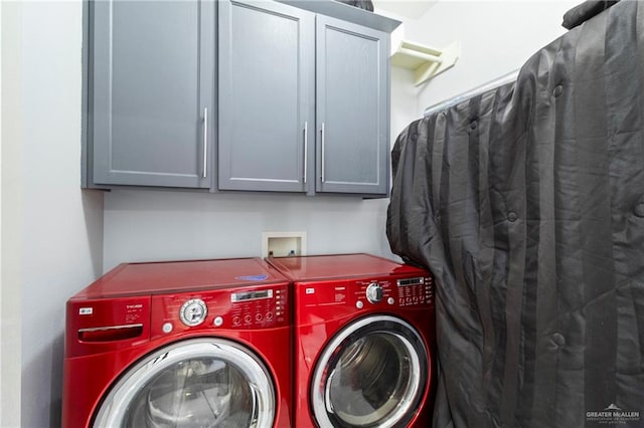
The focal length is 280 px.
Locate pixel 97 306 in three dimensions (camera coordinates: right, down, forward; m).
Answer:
(-0.65, 0.27, 0.79)

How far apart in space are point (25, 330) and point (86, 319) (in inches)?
5.3

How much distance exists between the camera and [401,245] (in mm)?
1385

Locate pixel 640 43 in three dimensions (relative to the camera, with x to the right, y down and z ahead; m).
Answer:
(0.74, -0.40, 0.64)

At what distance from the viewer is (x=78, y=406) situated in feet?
2.52

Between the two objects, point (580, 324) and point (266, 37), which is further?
point (266, 37)

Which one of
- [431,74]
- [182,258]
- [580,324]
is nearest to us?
[580,324]

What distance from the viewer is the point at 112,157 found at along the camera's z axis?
3.72ft

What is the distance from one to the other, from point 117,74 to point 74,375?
1.09 metres

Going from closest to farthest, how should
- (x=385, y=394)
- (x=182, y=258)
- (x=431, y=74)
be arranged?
(x=385, y=394) → (x=182, y=258) → (x=431, y=74)

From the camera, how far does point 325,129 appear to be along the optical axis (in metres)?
1.45

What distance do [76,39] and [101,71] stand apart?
0.40 ft

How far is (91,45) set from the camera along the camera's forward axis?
43.0 inches

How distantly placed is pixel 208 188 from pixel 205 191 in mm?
29

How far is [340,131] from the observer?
1.48 metres

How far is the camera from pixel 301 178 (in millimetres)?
1415

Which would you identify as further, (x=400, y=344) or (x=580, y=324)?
(x=400, y=344)

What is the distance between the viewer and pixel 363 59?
1.52m

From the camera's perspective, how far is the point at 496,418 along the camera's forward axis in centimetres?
93

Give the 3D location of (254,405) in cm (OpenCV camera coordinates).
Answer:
(-24, 67, 96)

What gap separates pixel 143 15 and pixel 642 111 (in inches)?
66.2

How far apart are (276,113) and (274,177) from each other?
1.04 ft

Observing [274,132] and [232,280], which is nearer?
[232,280]
